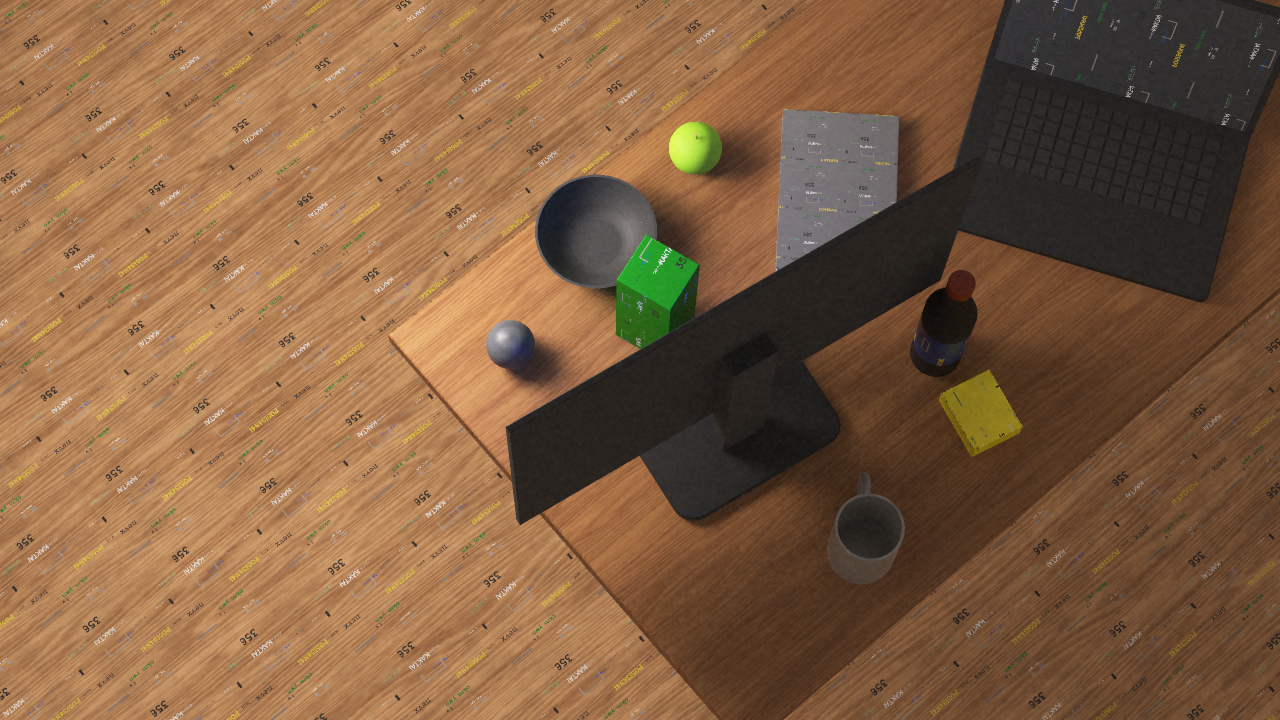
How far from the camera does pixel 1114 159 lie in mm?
3074

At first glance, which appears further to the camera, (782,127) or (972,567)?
(972,567)

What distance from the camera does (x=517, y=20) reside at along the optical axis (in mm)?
4044

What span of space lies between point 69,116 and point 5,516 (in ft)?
2.10

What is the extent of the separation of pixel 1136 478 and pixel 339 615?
1187 millimetres

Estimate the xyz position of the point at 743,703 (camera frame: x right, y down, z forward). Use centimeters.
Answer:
(11.5, 38.2, 287.0)

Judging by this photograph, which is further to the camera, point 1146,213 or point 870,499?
point 1146,213

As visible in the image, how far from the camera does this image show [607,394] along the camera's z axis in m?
2.59

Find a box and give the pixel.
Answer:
[980,413]

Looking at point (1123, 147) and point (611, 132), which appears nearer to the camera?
point (1123, 147)

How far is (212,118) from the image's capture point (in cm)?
398.3

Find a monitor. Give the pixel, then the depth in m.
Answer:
[729, 367], 2.701 m

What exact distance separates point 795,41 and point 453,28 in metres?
1.03

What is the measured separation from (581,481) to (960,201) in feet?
1.69

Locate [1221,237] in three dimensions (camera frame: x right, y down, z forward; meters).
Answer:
(0.685, -0.144, 3.045)

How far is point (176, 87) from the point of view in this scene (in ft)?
13.12

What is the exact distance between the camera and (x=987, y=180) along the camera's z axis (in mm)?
3064

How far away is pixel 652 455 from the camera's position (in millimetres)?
2951

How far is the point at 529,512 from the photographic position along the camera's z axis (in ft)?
9.25
